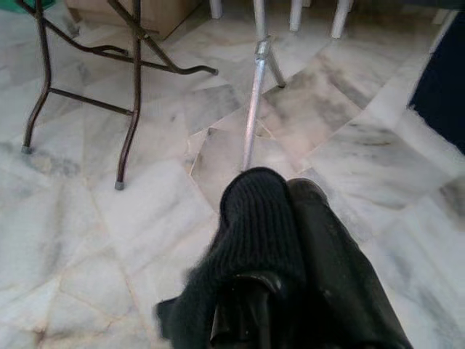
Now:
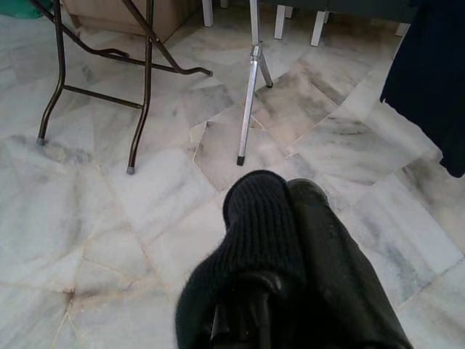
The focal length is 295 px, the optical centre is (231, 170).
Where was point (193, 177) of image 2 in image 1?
[189, 195]
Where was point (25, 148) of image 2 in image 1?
[11, 157]
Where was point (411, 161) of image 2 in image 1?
[451, 179]
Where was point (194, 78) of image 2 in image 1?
[196, 78]
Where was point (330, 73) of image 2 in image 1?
[354, 70]
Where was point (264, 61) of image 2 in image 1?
[273, 58]
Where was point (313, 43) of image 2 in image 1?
[334, 35]
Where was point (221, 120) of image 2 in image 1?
[225, 126]
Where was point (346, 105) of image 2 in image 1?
[372, 108]
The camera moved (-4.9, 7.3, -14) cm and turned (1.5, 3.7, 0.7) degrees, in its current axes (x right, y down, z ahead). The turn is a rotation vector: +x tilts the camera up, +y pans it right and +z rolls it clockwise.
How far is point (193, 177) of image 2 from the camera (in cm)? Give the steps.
Same point in image 1: (189, 195)
Lens distortion: small
Without the rotation = (189, 195) rotated by (-1.5, -3.7, -0.7) degrees = (170, 204)
Parallax in y = 204 - 177 = 27 px
Pixels from centre = 204 - 170 = 34 px
Depth = (focal length * move down - pixels from centre * move ahead) / parallax = (295 * 7.3 - 34 * (-14)) / 27 = (2153.5 - (-476)) / 27 = 2629.5 / 27 = 97.4 cm
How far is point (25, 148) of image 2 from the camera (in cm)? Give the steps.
Same point in image 1: (11, 157)
Lens distortion: small
Without the rotation = (11, 157) rotated by (-1.5, -3.7, -0.7) degrees = (-20, 167)
Parallax in x = -20 - 25 = -45 px
Pixels from centre = -20 - 231 = -251 px
Depth = (focal length * move right - pixels from centre * move ahead) / parallax = (295 * (-4.9) - (-251) * (-14)) / (-45) = (-1445.5 - 3514) / (-45) = -4959.5 / (-45) = 110.2 cm
